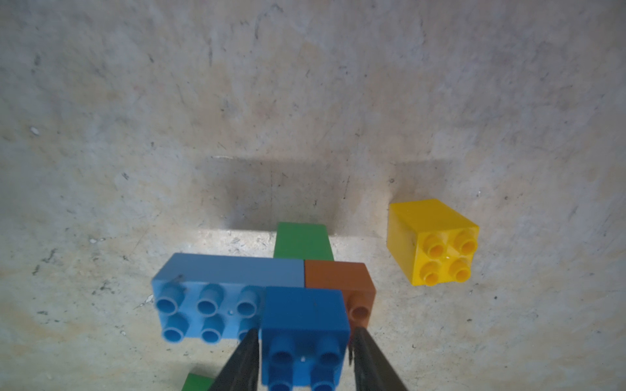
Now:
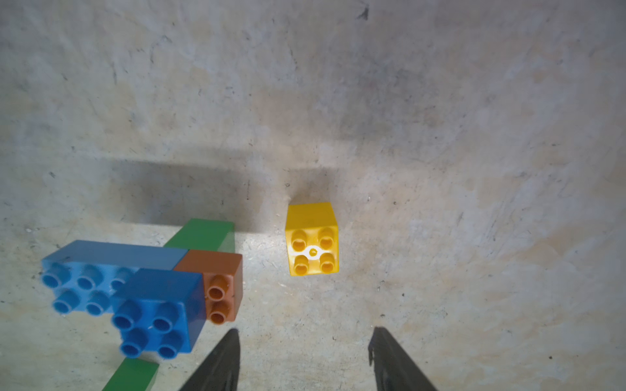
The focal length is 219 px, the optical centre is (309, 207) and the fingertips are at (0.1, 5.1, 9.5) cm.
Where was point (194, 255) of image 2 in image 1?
[315, 267]
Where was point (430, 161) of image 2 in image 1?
[553, 149]
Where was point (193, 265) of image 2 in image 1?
[323, 279]
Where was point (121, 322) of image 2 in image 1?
[279, 357]
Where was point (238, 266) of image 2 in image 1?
[369, 279]
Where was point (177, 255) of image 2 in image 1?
[298, 268]
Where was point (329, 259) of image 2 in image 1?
[464, 264]
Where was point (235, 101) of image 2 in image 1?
[347, 84]
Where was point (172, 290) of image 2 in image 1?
[331, 315]
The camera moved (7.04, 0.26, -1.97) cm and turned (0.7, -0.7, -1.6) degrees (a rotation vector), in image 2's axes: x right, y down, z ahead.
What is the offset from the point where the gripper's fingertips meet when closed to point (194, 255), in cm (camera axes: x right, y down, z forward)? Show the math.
Match in image 1: (315, 267)
Lens distortion: small
Without the rotation = (315, 267) rotated by (-0.7, 0.7, 1.6) degrees = (316, 270)
Disparity in x = 316 - 194 = 122 px
Pixels from centre = 316 - 309 = 7 px
Depth = (focal length * move right - pixels from centre * move ahead) / disparity = (219 * 7.04 - 7 * (-1.97)) / 122 = (1541.76 - (-13.79)) / 122 = 1555.55 / 122 = 12.8 cm
Right of the camera ≈ -6.7 cm
Down from the camera ≈ 2.6 cm
Offset = (right, down, depth) - fingertips = (-6.7, 2.6, 12.8) - (0.1, 5.1, 9.5) = (-6.8, -2.5, 3.3) cm
If I closed now, would that point be between the fingertips? no
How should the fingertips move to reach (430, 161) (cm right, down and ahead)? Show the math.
Match in image 1: (553, 149)
Lens distortion: small
Without the rotation = (553, 149) rotated by (-0.7, 0.7, 1.6) degrees = (560, 158)
Disparity in x = 560 - 430 = 130 px
Pixels from centre = 560 - 309 = 251 px
Depth = (focal length * move right - pixels from centre * move ahead) / disparity = (219 * 7.04 - 251 * (-1.97)) / 130 = (1541.76 - (-494.47)) / 130 = 2036.23 / 130 = 15.7 cm
Right of the camera ≈ 8.7 cm
Down from the camera ≈ -3.1 cm
Offset = (right, down, depth) - fingertips = (8.7, -3.1, 15.7) - (0.1, 5.1, 9.5) = (8.6, -8.2, 6.2) cm
If I closed now, would that point be between the fingertips? no
